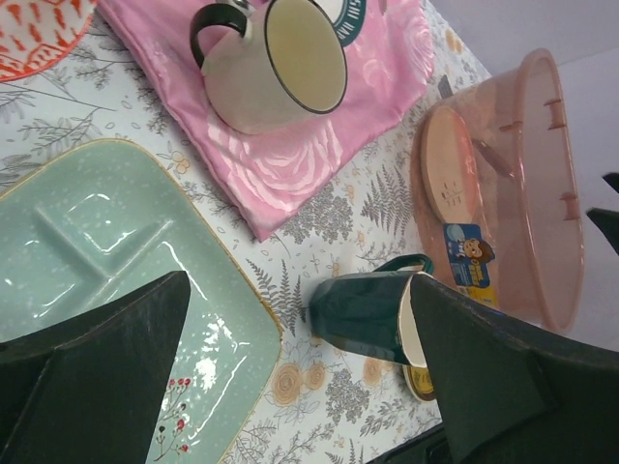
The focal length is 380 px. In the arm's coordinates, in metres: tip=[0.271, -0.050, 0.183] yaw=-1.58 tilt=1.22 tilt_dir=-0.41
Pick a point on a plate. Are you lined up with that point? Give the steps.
Plate: at (100, 222)
Going straight down, the gripper lands at: (125, 287)
Offset right in the picture ≈ -0.029 m
Offset up in the picture ≈ 0.038 m
Picture right, in the arm's axes = (cos(yaw), sin(yaw)) = (cos(-1.58), sin(-1.58)) = (-0.009, -1.000)
Picture up, in the arm's axes = (-sin(yaw), cos(yaw)) = (1.000, -0.009)
Move = offset right × picture right + offset up × picture up = -0.029 × (-0.009, -1.000) + 0.038 × (1.000, -0.009) = (0.038, 0.029) m
Goal = tip + move = (0.271, -0.050) + (0.038, 0.029) = (0.309, -0.021) m
Distance to move = √(0.038² + 0.029²) = 0.048 m
Lined up (within 0.02 m)? 0.048 ≥ 0.02, so no
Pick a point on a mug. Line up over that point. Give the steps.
Mug: at (276, 72)
Going straight down, the gripper lands at: (125, 287)
Offset right in the picture ≈ 0.048 m
Offset up in the picture ≈ 0.142 m
Picture right, in the arm's axes = (cos(yaw), sin(yaw)) = (cos(-1.58), sin(-1.58)) = (-0.009, -1.000)
Picture up, in the arm's axes = (-sin(yaw), cos(yaw)) = (1.000, -0.009)
Move = offset right × picture right + offset up × picture up = 0.048 × (-0.009, -1.000) + 0.142 × (1.000, -0.009) = (0.142, -0.049) m
Goal = tip + move = (0.271, -0.050) + (0.142, -0.049) = (0.413, -0.099) m
Distance to move = √(0.142² + (-0.049)²) = 0.150 m
Lined up to begin with (within 0.02 m)? 0.150 ≥ 0.02, so no
